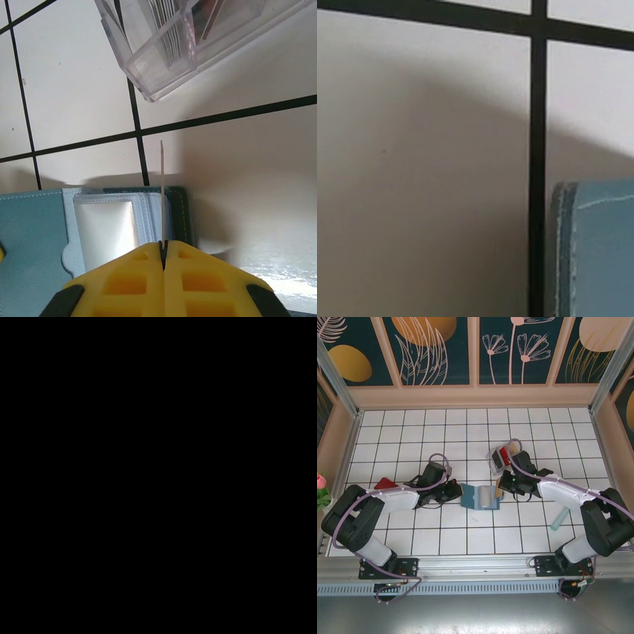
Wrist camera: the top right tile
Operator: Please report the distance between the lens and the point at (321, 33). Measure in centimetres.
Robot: Looks like 9.9 cm.
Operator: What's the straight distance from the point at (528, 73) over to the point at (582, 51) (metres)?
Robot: Approximately 0.014 m.
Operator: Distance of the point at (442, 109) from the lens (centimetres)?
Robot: 11.0 cm from the camera.
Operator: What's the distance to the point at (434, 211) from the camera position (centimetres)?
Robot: Depth: 11.0 cm.
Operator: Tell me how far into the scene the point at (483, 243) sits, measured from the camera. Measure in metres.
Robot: 0.115 m from the camera.
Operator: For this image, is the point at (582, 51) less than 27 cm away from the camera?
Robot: yes
